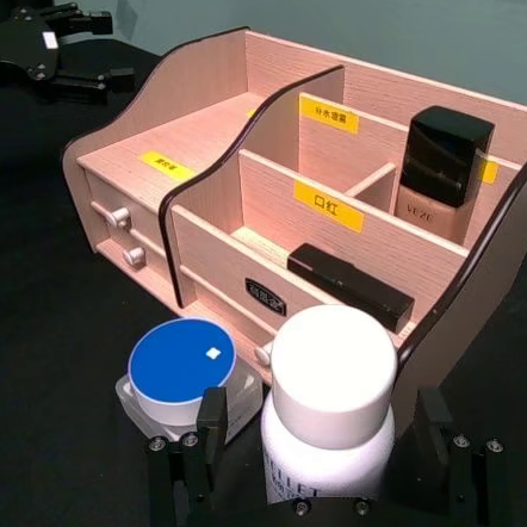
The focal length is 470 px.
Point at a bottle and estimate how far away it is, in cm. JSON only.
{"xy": [328, 427], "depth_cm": 12.5}
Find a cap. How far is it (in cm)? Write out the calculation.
Pixel: (333, 354)
Edge pixels: (333, 305), (333, 448)
Apparent size = 448 - 305 = 143 px
Actual size ~ 4.1 cm
Distance = focal length * actual size / apparent size = 470 * 4.1 / 143 = 13.5 cm
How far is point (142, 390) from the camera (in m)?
0.221
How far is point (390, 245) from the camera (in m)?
0.250
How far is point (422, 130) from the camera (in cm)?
23.7
